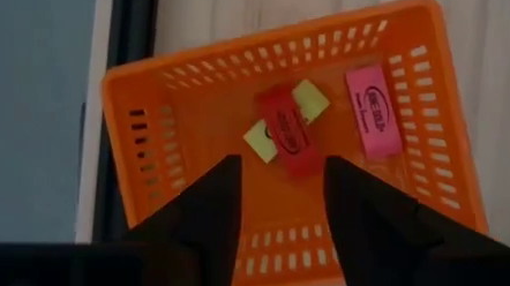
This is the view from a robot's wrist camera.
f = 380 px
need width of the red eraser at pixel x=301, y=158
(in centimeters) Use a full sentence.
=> Measured across, the red eraser at pixel x=301, y=158 comes to 2.0 centimeters.
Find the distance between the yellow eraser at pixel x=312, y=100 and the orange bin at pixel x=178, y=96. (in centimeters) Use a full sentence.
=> The vector from the yellow eraser at pixel x=312, y=100 to the orange bin at pixel x=178, y=96 has a length of 7.6 centimeters.
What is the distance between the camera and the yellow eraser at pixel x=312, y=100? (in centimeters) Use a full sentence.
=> Seen from the camera, the yellow eraser at pixel x=312, y=100 lies at a depth of 20.3 centimeters.
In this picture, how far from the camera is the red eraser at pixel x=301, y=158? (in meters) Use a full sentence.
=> The red eraser at pixel x=301, y=158 sits 0.200 meters from the camera.
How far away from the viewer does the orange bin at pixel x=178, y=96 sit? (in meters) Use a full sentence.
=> The orange bin at pixel x=178, y=96 sits 0.215 meters from the camera.
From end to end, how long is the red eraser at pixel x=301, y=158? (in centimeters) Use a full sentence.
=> Taking its longest dimension, the red eraser at pixel x=301, y=158 measures about 5.0 centimeters.
